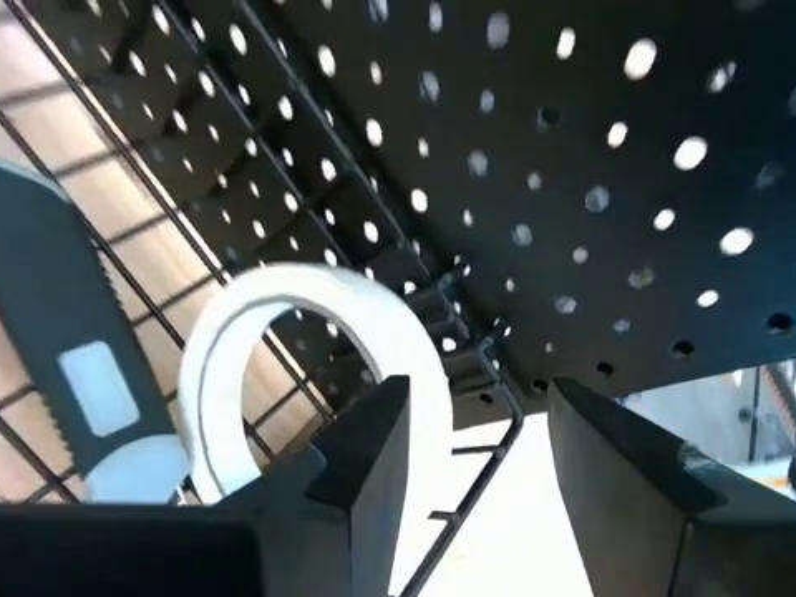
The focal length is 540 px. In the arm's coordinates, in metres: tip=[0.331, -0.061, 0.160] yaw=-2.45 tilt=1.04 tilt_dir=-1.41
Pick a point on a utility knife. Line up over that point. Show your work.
Utility knife: pixel (48, 349)
Spot straight below the gripper: (189, 488)
Gap right in the picture ≈ -0.068 m
Gap up in the picture ≈ 0.029 m
Picture right, in the arm's axes = (cos(yaw), sin(yaw)) = (cos(-2.45), sin(-2.45)) = (-0.770, -0.638)
Picture up, in the arm's axes = (-sin(yaw), cos(yaw)) = (0.638, -0.770)
Move = gap right × picture right + gap up × picture up = -0.068 × (-0.770, -0.638) + 0.029 × (0.638, -0.770) = (0.071, 0.021) m
Target = tip + move = (0.331, -0.061) + (0.071, 0.021) = (0.402, -0.040) m
Distance to move = √(0.071² + 0.021²) = 0.074 m
Already lined up (within 0.02 m)? 0.074 ≥ 0.02, so no
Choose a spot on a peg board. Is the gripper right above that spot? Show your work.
Peg board: pixel (596, 183)
Spot straight below the gripper: (189, 488)
Gap right in the picture ≈ 0.032 m
Gap up in the picture ≈ 0.063 m
Picture right, in the arm's axes = (cos(yaw), sin(yaw)) = (cos(-2.45), sin(-2.45)) = (-0.770, -0.638)
Picture up, in the arm's axes = (-sin(yaw), cos(yaw)) = (0.638, -0.770)
Move = gap right × picture right + gap up × picture up = 0.032 × (-0.770, -0.638) + 0.063 × (0.638, -0.770) = (0.016, -0.069) m
Target = tip + move = (0.331, -0.061) + (0.016, -0.069) = (0.347, -0.130) m
Distance to move = √(0.016² + (-0.069)²) = 0.071 m
Lined up (within 0.02 m)? 0.071 ≥ 0.02, so no
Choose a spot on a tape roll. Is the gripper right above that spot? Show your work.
Tape roll: pixel (305, 373)
Spot straight below the gripper: (189, 488)
Gap right in the picture ≈ 0.041 m
Gap up in the picture ≈ 0.058 m
Picture right, in the arm's axes = (cos(yaw), sin(yaw)) = (cos(-2.45), sin(-2.45)) = (-0.770, -0.638)
Picture up, in the arm's axes = (-sin(yaw), cos(yaw)) = (0.638, -0.770)
Move = gap right × picture right + gap up × picture up = 0.041 × (-0.770, -0.638) + 0.058 × (0.638, -0.770) = (0.005, -0.071) m
Target = tip + move = (0.331, -0.061) + (0.005, -0.071) = (0.336, -0.132) m
Distance to move = √(0.005² + (-0.071)²) = 0.071 m
Lined up (within 0.02 m)? 0.071 ≥ 0.02, so no
